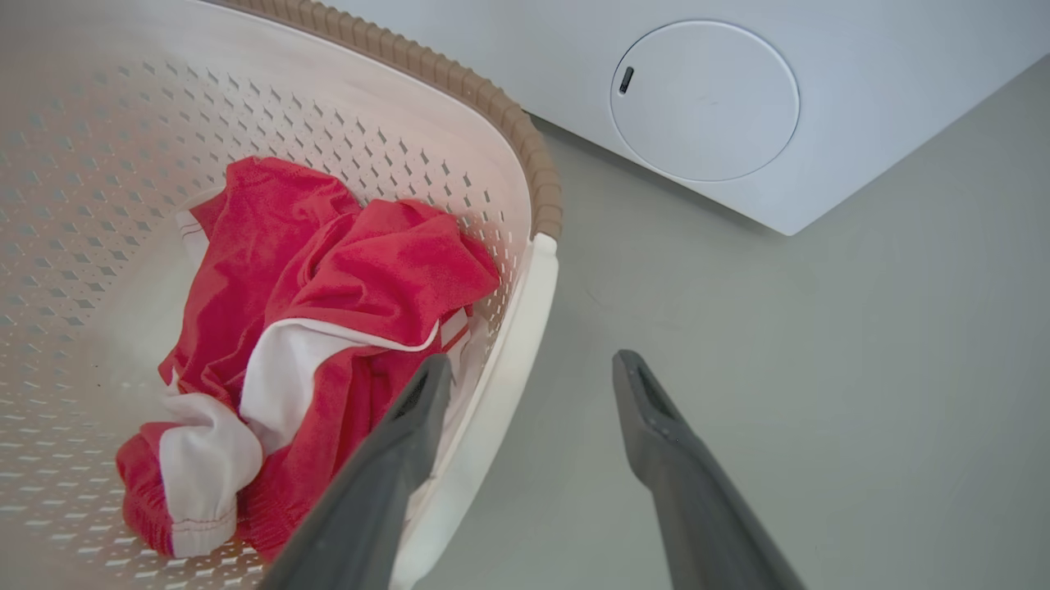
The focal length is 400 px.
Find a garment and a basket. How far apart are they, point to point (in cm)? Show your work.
Garment: pixel (337, 288), depth ≈ 18.5 cm
Basket: pixel (158, 88), depth ≈ 21.1 cm
Difference in the image plane ≈ 15.9 cm
Depth difference = 21.1 - 18.5 = 2.6 cm
Distance = √(difference in the image plane² + depth difference²) = √(15.9² + 2.6²) = 16.1 cm
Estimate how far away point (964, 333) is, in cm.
30.5
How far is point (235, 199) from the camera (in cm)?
25.7
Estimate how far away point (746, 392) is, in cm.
28.6
